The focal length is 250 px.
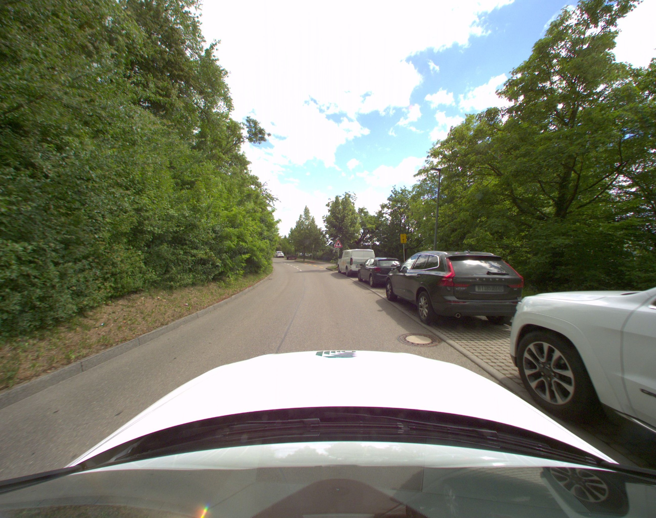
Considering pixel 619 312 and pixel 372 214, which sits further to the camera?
pixel 372 214

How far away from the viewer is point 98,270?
4.67 meters

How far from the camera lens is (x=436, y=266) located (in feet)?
17.6

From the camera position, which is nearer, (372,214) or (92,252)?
(92,252)

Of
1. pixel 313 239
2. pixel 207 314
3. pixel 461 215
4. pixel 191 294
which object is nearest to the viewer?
pixel 207 314

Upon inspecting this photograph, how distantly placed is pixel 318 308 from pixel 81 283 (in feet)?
16.9

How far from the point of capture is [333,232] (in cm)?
2445

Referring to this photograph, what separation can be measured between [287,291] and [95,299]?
7.21 metres

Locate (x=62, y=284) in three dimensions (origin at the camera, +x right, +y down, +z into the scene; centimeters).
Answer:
(-443, 44, 403)

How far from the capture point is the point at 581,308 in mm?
2081

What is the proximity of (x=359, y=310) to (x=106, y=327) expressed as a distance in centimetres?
552

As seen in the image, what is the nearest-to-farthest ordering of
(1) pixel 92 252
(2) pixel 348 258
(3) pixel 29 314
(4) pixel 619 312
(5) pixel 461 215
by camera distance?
(4) pixel 619 312 < (3) pixel 29 314 < (1) pixel 92 252 < (5) pixel 461 215 < (2) pixel 348 258

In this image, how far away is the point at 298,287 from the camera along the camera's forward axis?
1253 centimetres

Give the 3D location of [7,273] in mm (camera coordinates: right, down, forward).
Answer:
(-3985, 193, 3010)

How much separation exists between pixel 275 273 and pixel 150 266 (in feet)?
53.9

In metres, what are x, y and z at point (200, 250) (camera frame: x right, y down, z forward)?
(-4.48, -0.22, 8.35)

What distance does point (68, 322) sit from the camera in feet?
13.2

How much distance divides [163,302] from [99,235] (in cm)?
203

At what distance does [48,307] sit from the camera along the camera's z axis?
12.1 ft

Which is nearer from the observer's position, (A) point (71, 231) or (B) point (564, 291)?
(B) point (564, 291)

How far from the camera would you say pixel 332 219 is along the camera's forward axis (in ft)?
80.4

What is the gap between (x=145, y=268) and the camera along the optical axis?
19.9ft

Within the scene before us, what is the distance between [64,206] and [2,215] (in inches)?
75.8
